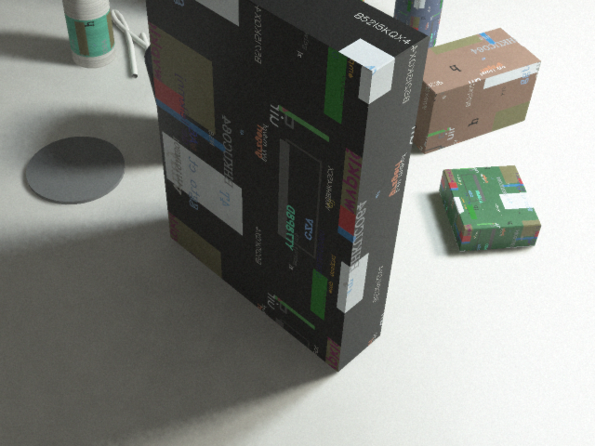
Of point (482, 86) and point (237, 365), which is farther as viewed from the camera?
point (482, 86)

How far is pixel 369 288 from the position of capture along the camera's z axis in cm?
65.1

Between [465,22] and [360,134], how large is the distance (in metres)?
0.59

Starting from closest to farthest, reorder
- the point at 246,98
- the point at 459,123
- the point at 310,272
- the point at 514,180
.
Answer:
1. the point at 246,98
2. the point at 310,272
3. the point at 514,180
4. the point at 459,123

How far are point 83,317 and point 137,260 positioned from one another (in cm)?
7.4

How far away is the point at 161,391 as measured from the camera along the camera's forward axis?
2.228ft

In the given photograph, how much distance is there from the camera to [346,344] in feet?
2.22

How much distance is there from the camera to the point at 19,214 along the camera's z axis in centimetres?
80.7

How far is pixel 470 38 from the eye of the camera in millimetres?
893

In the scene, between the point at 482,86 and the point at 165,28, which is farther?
the point at 482,86

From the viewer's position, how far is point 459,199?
79.8cm

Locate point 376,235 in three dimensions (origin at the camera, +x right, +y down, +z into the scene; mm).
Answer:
(55, 9, 610)

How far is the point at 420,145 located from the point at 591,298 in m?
0.23

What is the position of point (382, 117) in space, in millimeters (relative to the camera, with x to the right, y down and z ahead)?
(51, -63, 523)

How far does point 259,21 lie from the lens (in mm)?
536

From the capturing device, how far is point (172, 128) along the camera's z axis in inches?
26.96

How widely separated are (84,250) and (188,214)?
0.357 ft

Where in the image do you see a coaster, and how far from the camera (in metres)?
[75,170], 0.845 metres
